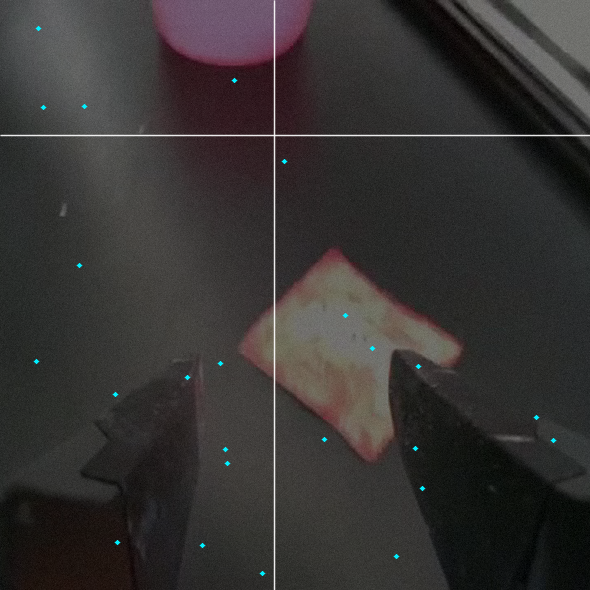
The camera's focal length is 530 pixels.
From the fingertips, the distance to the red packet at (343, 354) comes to 16.3 cm.
